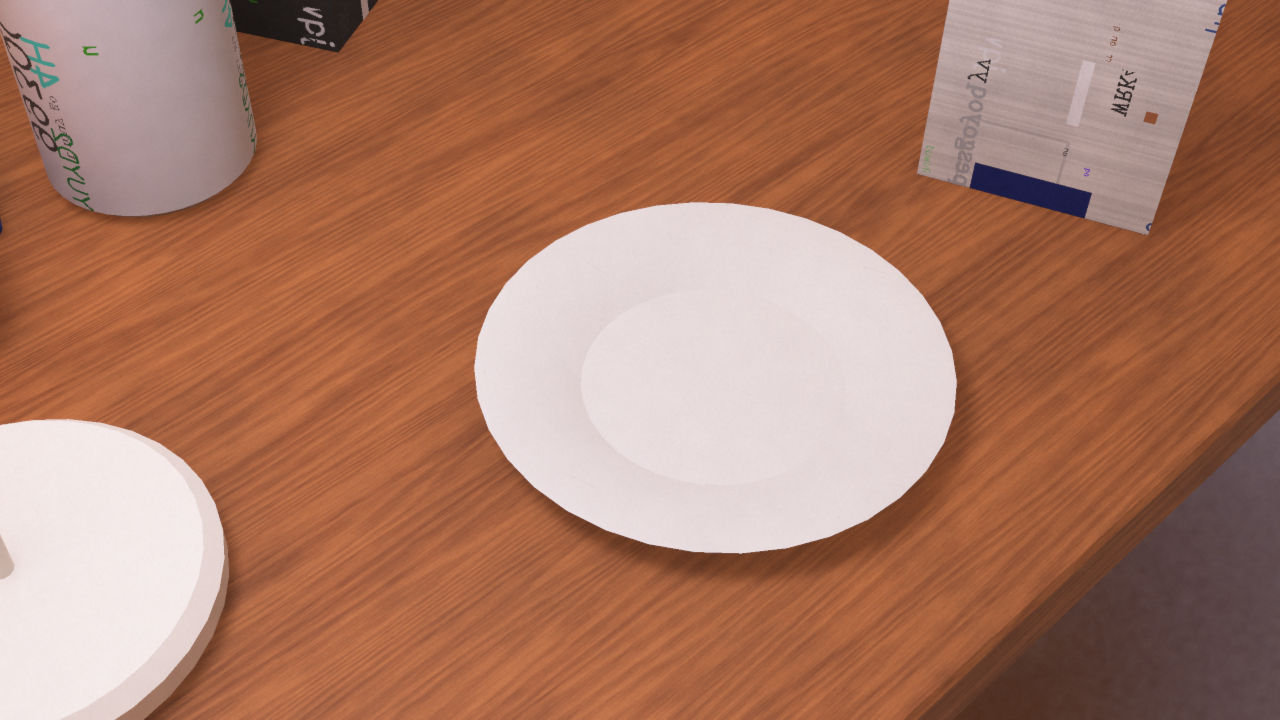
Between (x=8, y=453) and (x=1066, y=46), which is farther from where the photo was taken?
(x=1066, y=46)

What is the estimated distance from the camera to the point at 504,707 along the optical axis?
0.434 m

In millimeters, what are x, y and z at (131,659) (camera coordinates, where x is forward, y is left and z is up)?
(422, 137, -80)

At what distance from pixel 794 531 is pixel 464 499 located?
0.336ft

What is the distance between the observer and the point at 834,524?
18.18 inches

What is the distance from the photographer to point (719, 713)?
0.434 m

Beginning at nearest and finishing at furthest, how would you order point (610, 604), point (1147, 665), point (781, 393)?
point (610, 604) < point (781, 393) < point (1147, 665)

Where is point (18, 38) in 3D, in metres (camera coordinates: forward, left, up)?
(0.517, 0.204, 0.106)

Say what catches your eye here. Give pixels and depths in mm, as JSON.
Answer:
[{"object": "plate", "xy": [715, 377], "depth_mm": 516}]

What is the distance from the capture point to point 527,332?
0.518 m

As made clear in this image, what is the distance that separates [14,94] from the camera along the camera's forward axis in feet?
2.036

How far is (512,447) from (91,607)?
0.422ft

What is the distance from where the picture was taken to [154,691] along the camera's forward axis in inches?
16.62

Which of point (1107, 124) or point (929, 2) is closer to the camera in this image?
point (1107, 124)

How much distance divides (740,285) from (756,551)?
121 millimetres

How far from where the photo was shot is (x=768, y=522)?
1.524 ft

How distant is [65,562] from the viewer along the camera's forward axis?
17.46 inches

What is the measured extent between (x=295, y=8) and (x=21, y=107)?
11.3 cm
